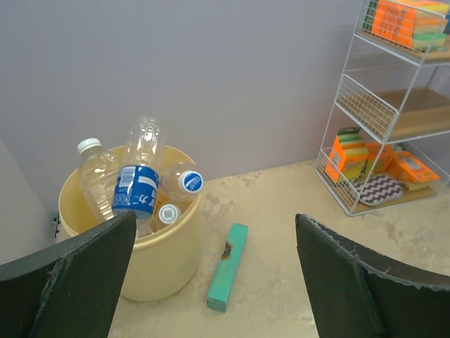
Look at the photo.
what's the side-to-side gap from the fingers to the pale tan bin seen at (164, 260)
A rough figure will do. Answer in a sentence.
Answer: To be in line with the pale tan bin, the fingertips should slide 100 mm left.
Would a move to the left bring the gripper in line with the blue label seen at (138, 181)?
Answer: Yep
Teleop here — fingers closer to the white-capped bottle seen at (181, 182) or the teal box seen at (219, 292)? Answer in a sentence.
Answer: Looking at the white-capped bottle seen at (181, 182) and the teal box seen at (219, 292), the one closer to the robot's fingers is the white-capped bottle.
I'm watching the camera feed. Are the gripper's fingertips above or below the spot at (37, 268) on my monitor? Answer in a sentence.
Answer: The gripper's fingertips appear above the spot at (37, 268) in the 2D image.
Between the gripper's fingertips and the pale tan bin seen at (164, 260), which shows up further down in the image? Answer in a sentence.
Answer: The pale tan bin seen at (164, 260) is further down in the image.
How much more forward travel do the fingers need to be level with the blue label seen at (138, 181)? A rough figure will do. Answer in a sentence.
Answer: Looking down the gripper's axis, the fingertips are behind the blue label seen at (138, 181) by 179 mm.
